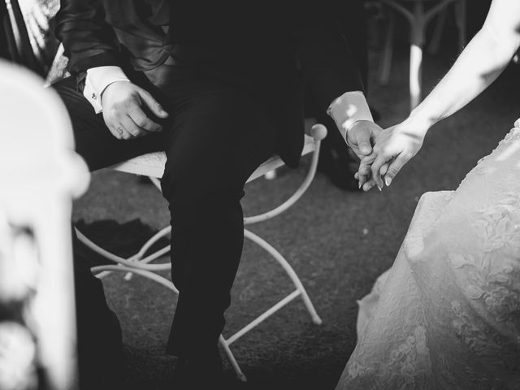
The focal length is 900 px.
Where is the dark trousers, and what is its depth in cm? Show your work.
Location: (188, 184)
Edge pixels: (179, 67), (203, 353)
Apparent size = sqrt((203 - 179)**2 + (353 - 67)**2) = 287 px
Physical size ~ 53.6 cm
Depth = focal length * physical size / apparent size = 900 * 53.6 / 287 = 168.1 cm
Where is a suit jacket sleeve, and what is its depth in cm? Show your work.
Location: (327, 62)
Edge pixels: (311, 23), (340, 95)
Apparent size = sqrt((340 - 311)**2 + (95 - 23)**2) = 78 px
Physical size ~ 15.4 cm
Depth = focal length * physical size / apparent size = 900 * 15.4 / 78 = 177.7 cm
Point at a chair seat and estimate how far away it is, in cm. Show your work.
Location: (159, 160)
Edge pixels: (112, 166), (314, 149)
Apparent size = sqrt((314 - 112)**2 + (166 - 149)**2) = 203 px
Physical size ~ 40.0 cm
Depth = focal length * physical size / apparent size = 900 * 40.0 / 203 = 177.3 cm
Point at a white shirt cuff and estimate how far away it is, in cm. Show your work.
Location: (349, 110)
Edge pixels: (335, 123), (364, 97)
Apparent size = sqrt((364 - 335)**2 + (123 - 97)**2) = 39 px
Physical size ~ 7.4 cm
Depth = focal length * physical size / apparent size = 900 * 7.4 / 39 = 170.8 cm
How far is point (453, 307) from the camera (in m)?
1.468
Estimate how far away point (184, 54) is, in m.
1.828
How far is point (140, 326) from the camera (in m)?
2.120
